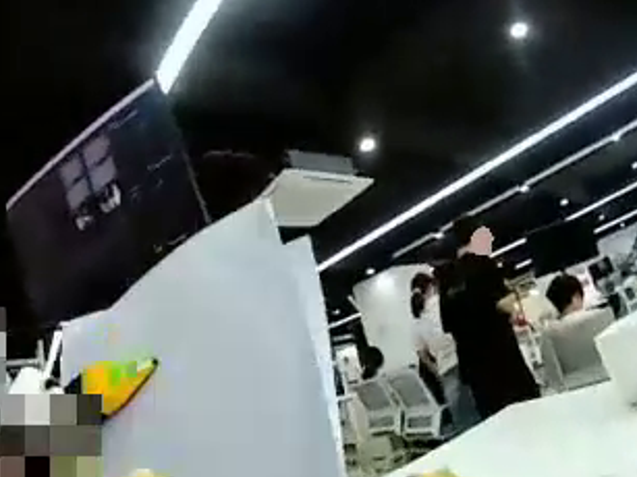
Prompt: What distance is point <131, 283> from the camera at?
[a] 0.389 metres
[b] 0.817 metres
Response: b

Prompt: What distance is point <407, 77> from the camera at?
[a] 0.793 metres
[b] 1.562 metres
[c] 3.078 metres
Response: c

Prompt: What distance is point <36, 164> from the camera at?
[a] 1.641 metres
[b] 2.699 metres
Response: b

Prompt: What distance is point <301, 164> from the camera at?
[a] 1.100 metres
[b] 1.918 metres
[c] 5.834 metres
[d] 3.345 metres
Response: d

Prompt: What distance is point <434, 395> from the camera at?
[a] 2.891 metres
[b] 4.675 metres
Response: a

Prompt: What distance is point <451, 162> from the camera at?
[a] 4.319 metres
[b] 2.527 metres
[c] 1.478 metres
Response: a

